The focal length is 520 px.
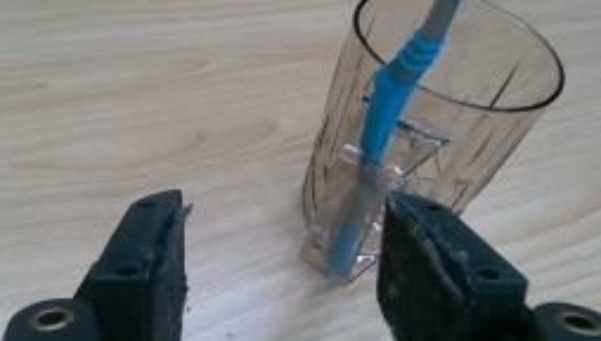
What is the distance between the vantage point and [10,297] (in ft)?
0.623

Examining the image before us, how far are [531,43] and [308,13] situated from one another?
20.5 centimetres

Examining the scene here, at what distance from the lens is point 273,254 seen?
0.774 feet

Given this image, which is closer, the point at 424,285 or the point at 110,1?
the point at 424,285

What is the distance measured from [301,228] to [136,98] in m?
0.121

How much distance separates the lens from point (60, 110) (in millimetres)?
265

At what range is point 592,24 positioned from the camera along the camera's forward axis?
47.5cm

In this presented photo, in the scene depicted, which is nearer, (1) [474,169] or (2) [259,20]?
(1) [474,169]

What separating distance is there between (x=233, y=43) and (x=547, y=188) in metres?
0.210

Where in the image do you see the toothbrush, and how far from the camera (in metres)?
(377,143), 0.165 metres

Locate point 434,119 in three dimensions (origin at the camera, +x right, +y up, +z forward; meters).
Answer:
(0.043, 0.016, 0.175)

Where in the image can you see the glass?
(464, 143)

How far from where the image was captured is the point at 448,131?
17.8 cm

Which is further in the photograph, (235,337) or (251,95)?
(251,95)

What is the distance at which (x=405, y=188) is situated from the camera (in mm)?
191

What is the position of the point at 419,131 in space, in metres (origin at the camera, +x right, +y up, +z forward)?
(0.039, 0.013, 0.179)

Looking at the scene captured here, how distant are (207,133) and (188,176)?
3.4cm

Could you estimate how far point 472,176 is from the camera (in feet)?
0.648

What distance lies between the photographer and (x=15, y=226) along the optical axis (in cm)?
21.2
